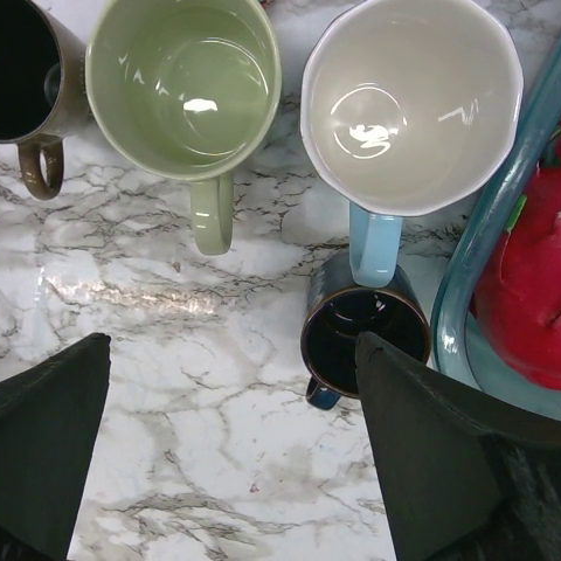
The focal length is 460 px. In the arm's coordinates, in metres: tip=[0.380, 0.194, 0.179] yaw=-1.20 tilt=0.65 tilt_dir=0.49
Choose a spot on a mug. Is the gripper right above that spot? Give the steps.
Mug: pixel (411, 90)
Going straight down, the gripper lands at: (262, 258)
Error right in the picture ≈ 0.080 m
Error up in the picture ≈ 0.096 m
Picture right, in the arm's axes = (cos(yaw), sin(yaw)) = (cos(-1.20), sin(-1.20)) = (0.362, -0.932)
Picture up, in the arm's axes = (-sin(yaw), cos(yaw)) = (0.932, 0.362)
Move = error right × picture right + error up × picture up = 0.080 × (0.362, -0.932) + 0.096 × (0.932, 0.362) = (0.118, -0.040) m
New position = tip + move = (0.380, 0.194) + (0.118, -0.040) = (0.498, 0.154) m
Distance to move = √(0.118² + (-0.040)²) = 0.125 m
Lined up (within 0.02 m)? 0.125 ≥ 0.02, so no
